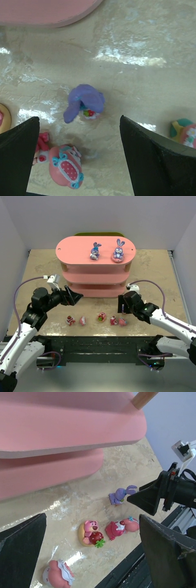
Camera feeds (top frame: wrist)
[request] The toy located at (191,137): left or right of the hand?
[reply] Right.
